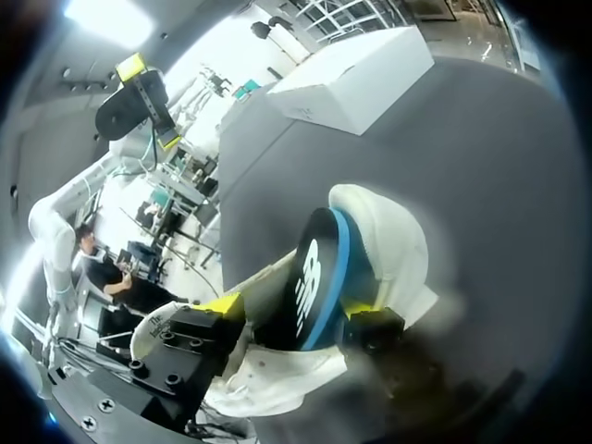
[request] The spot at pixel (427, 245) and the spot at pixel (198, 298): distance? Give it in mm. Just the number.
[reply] 2399
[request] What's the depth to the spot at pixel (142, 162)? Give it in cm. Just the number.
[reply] 36.1
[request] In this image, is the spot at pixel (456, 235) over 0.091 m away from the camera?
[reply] Yes
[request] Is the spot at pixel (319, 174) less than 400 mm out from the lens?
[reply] Yes
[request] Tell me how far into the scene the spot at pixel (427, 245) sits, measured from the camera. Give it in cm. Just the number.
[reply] 14.5
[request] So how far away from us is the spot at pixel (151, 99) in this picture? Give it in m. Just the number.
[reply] 0.170
